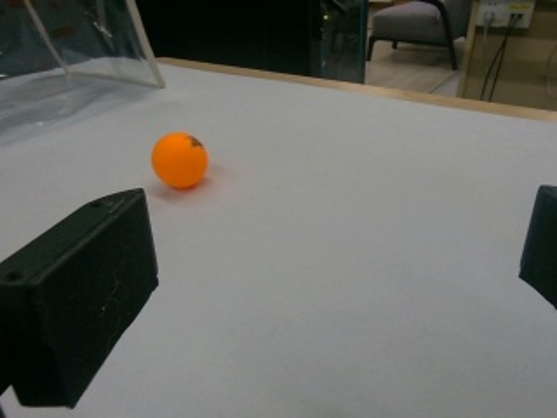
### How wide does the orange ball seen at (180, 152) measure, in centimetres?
3.9 cm or so.

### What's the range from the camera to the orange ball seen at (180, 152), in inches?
Looks like 10.4 in.

